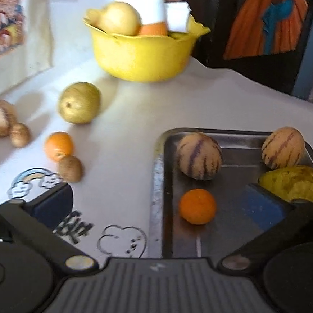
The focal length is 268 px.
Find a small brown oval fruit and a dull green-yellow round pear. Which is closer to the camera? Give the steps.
Small brown oval fruit: at (71, 168), depth ≈ 25.0 cm
Dull green-yellow round pear: at (79, 102), depth ≈ 30.8 cm
Depths: 25.0 < 30.8
Answer: small brown oval fruit
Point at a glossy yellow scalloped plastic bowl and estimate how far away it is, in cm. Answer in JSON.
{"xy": [143, 55], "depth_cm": 38.7}
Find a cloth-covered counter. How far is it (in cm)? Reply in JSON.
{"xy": [127, 145], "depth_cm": 31.7}
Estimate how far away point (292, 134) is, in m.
0.273
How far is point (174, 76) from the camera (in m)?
0.480
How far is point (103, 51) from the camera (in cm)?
40.6
